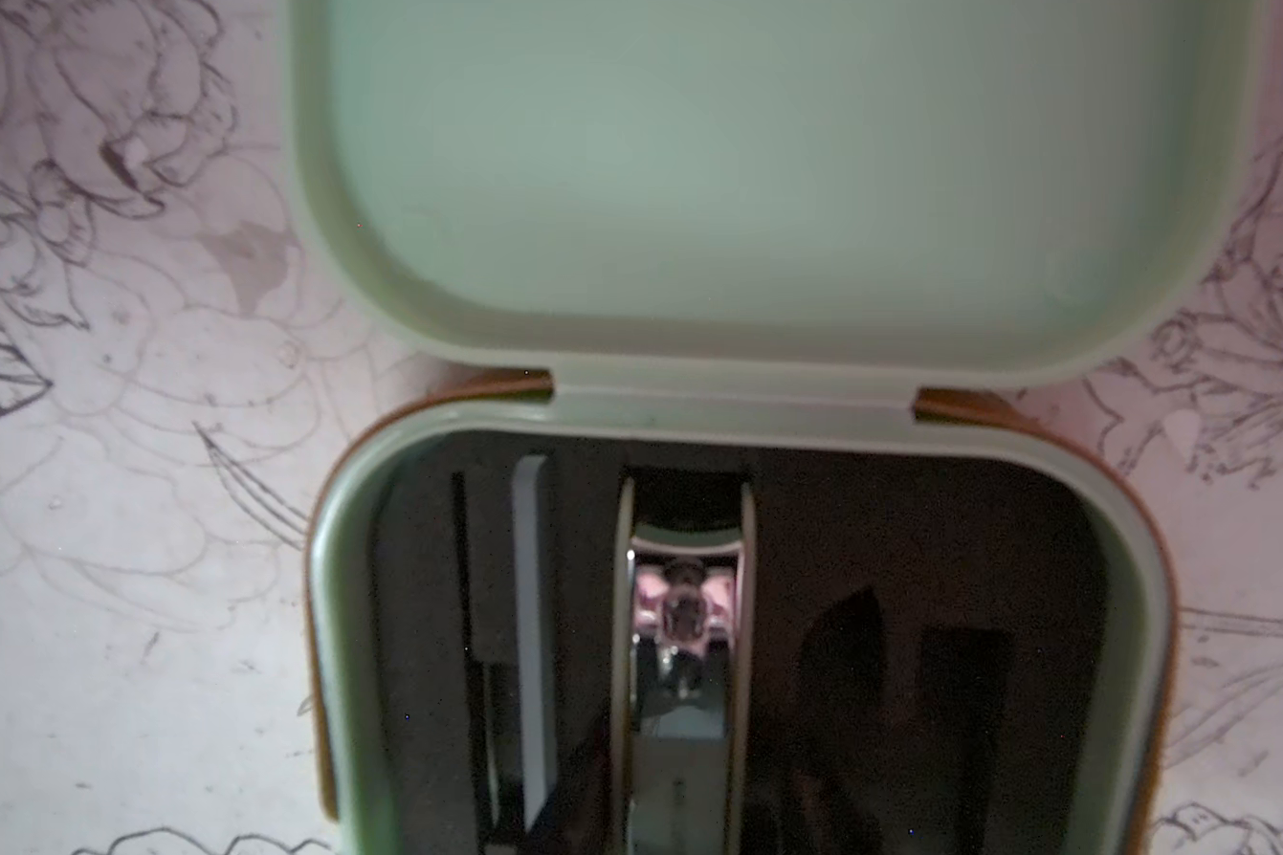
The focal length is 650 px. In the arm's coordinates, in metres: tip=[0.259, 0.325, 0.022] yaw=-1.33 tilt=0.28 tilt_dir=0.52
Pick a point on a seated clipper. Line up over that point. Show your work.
Seated clipper: at (687, 646)
Going straight down, the gripper lands at: (698, 777)
Gap right in the image ≈ 0.000 m
Gap up in the image ≈ 0.025 m
Image right, in the arm's axes = (cos(yaw), sin(yaw)) = (cos(-1.33), sin(-1.33)) = (0.238, -0.971)
Image up, in the arm's axes = (-sin(yaw), cos(yaw)) = (0.971, 0.238)
Move = gap right * image right + gap up * image up = 0.000 * (0.238, -0.971) + 0.025 * (0.971, 0.238) = (0.024, 0.006) m
Target = tip + move = (0.259, 0.325) + (0.024, 0.006) = (0.283, 0.331) m
Length of the move = sqrt(0.024^2 + 0.006^2) = 0.025 m
Lined up already (within 0.02 m)? 0.025 >= 0.02, so no
